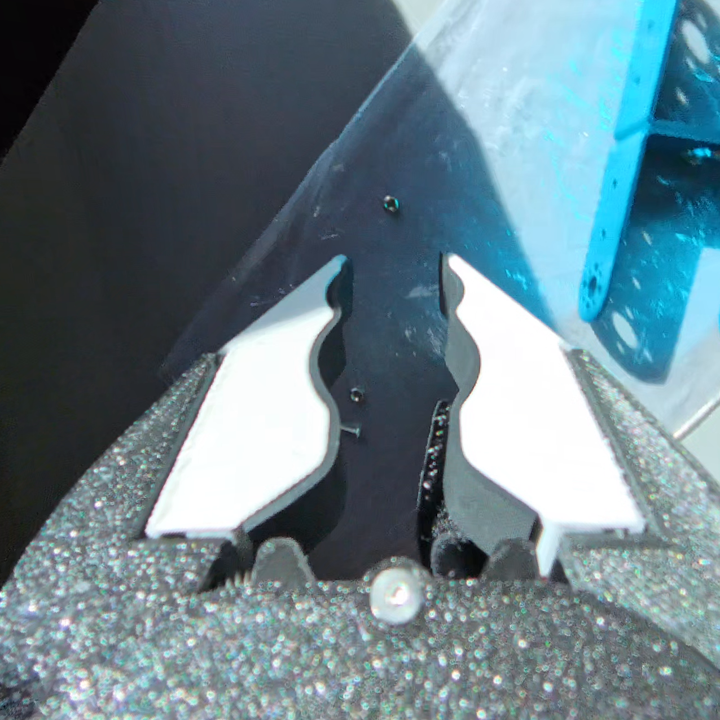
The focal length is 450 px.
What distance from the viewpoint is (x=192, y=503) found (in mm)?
71

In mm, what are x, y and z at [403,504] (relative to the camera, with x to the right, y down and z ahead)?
(20, 59, 197)

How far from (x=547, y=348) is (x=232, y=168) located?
5.42 inches

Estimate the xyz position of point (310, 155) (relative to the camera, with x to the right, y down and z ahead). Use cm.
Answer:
(-1.8, -7.8, 16.6)

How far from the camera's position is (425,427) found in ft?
0.614

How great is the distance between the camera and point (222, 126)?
0.168 meters

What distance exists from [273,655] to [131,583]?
2.3 cm

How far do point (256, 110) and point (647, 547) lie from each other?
175 mm

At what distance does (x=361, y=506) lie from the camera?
0.200 m

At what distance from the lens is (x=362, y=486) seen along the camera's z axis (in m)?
0.197

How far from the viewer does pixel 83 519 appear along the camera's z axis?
0.232ft

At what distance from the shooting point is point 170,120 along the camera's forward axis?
170 millimetres

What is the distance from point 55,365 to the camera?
202 millimetres

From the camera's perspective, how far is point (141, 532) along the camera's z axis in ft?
0.225

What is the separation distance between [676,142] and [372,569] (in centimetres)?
19.9

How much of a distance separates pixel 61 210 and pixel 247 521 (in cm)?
17.4

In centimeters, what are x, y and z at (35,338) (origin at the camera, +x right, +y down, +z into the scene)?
(-13.0, -1.1, 20.0)

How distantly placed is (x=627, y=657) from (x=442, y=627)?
0.062 ft
